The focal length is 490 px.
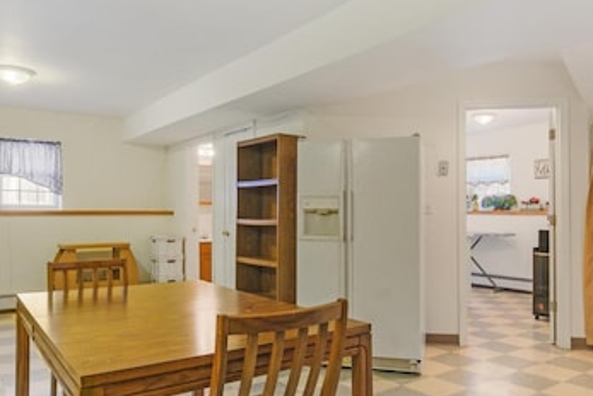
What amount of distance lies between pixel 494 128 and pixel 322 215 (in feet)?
15.3

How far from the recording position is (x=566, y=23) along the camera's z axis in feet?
7.89

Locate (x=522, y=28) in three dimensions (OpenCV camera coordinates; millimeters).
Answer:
(1121, -842, 2473)

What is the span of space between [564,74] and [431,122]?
1.13m

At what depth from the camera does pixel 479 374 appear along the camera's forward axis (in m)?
3.39

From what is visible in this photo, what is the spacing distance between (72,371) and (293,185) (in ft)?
9.32

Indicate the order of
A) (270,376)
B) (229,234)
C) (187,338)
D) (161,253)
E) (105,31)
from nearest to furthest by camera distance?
(270,376) → (187,338) → (105,31) → (229,234) → (161,253)

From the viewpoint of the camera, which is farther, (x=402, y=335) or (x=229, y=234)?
(x=229, y=234)

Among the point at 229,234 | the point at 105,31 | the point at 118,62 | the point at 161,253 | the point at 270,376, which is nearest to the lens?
the point at 270,376

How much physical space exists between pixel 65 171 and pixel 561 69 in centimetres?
552

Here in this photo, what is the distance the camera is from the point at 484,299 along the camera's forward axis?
20.8ft

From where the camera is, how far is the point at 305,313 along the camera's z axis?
136cm

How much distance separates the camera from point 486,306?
5896 mm

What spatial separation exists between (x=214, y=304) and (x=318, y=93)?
209 centimetres

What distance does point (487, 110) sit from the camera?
427cm

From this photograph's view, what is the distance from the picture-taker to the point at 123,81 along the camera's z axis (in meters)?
4.72

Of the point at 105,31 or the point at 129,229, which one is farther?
the point at 129,229

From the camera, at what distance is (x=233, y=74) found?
13.5 feet

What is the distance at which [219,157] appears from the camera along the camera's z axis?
537cm

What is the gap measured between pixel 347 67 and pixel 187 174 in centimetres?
385

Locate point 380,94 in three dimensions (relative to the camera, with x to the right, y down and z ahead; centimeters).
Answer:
(73, -89, 431)

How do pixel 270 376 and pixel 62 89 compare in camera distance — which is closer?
pixel 270 376

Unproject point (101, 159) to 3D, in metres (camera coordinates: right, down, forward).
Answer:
(-2.54, -0.49, 6.45)
